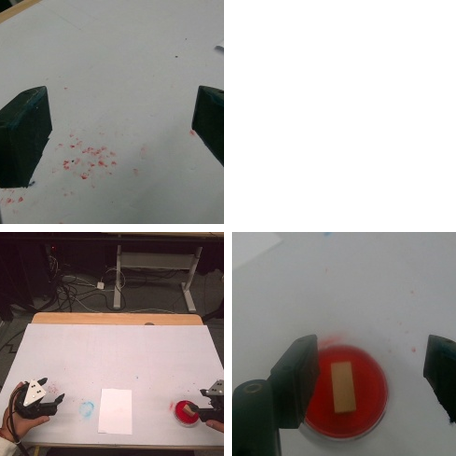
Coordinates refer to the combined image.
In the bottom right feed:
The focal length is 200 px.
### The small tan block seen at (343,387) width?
Approximately 1.5 cm

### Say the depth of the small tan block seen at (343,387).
Approximately 15.0 cm

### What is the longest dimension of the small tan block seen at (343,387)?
Approximately 3.9 cm

